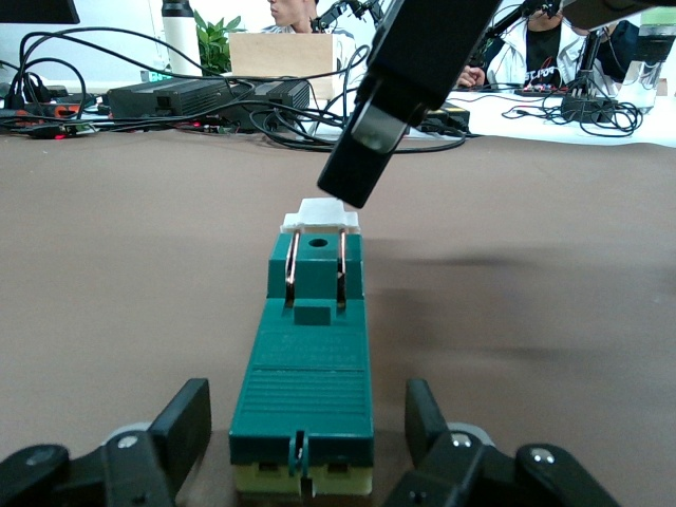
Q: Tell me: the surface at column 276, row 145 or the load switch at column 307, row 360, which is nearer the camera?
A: That would be the load switch at column 307, row 360.
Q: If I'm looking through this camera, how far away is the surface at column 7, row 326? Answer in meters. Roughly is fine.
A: That's 0.21 meters.
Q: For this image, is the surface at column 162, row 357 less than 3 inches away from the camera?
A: No
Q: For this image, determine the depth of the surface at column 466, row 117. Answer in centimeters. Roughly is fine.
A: 69 centimeters.
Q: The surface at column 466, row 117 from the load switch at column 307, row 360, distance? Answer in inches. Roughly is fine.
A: That's roughly 25 inches.
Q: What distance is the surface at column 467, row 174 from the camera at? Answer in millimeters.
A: The camera is 441 millimeters from the surface at column 467, row 174.
